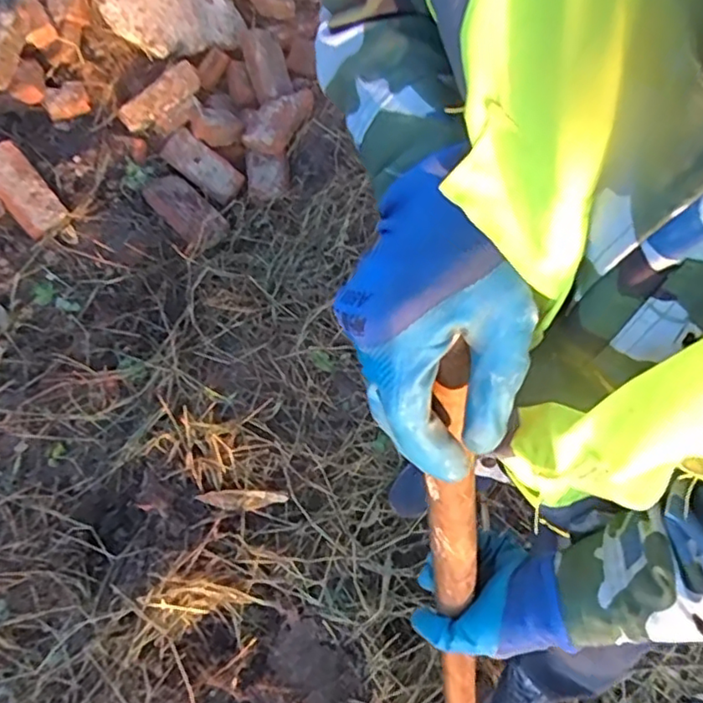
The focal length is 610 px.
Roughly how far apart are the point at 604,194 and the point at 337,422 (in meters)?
1.13

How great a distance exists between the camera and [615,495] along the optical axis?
0.27m

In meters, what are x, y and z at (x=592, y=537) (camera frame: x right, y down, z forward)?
(0.174, 0.134, 0.439)

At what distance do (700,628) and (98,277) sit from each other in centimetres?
152.1

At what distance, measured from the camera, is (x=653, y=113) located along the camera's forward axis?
19.0cm

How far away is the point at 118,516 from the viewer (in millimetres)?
1390

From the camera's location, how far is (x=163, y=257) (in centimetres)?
164.6

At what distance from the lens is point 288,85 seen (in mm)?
1834

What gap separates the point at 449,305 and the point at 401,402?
0.05 metres

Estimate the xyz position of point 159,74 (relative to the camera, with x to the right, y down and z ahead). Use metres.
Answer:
(-0.535, -0.773, 1.699)

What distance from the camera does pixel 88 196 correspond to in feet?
5.44

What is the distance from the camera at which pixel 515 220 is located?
275mm

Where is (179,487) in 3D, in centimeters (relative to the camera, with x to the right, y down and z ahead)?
(-36.4, 28.8, 128.9)

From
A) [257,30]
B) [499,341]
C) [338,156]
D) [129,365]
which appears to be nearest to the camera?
[499,341]

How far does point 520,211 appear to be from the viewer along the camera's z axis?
267mm

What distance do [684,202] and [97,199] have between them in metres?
1.72

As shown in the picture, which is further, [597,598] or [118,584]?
[118,584]

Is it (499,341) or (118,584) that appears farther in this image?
(118,584)

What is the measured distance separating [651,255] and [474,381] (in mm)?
93

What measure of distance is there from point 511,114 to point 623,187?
0.203 feet

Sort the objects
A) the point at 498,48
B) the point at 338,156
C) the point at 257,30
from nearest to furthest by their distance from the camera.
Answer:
the point at 498,48 → the point at 338,156 → the point at 257,30

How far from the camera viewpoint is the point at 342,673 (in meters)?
1.14

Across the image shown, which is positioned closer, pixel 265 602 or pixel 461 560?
pixel 461 560
